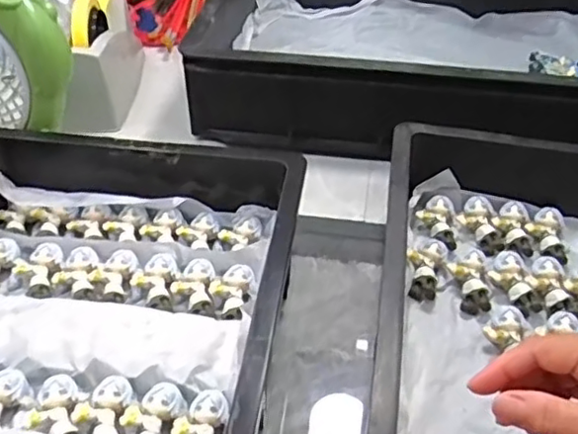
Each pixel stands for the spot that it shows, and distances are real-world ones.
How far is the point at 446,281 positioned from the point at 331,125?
240mm

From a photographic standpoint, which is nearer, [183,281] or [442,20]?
[183,281]

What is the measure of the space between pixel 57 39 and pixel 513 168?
1.445ft

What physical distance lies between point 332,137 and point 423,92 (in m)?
0.117

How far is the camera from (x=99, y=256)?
1.823 ft

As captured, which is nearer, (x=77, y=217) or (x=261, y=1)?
(x=77, y=217)

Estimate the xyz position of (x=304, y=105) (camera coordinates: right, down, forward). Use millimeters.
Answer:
(18, -125, 695)

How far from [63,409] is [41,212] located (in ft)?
0.722

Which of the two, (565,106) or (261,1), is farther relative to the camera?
(261,1)

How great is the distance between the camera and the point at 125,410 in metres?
0.447

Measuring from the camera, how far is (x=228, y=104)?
696 mm

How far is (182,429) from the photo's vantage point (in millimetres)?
435

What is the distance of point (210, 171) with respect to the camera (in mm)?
651

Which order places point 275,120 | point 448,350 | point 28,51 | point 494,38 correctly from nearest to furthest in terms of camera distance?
point 448,350, point 28,51, point 275,120, point 494,38

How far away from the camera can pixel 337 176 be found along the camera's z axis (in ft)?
2.308

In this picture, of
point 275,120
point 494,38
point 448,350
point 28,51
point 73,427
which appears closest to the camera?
point 73,427

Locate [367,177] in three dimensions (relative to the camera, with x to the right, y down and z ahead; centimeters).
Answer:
(8.8, -4.5, 70.0)

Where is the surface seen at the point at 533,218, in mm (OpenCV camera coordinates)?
(239, 2, 598)

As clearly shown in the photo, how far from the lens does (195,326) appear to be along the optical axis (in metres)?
0.496

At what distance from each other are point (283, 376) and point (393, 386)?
0.461 feet

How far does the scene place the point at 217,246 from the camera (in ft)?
1.939

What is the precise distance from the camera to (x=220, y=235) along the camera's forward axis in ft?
1.914

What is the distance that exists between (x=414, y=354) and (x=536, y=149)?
0.762 feet
